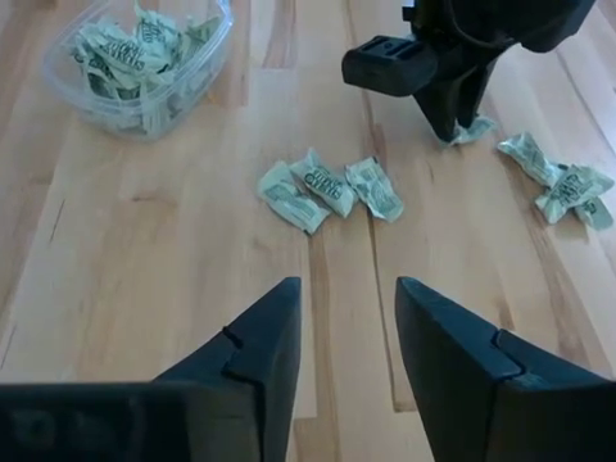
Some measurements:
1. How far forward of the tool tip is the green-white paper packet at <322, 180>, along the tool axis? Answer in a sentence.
The approach-axis offset between the TCP and the green-white paper packet at <322, 180> is 200mm.
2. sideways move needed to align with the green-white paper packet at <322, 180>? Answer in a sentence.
To be in line with the green-white paper packet at <322, 180>, the fingertips should slide 7mm left.
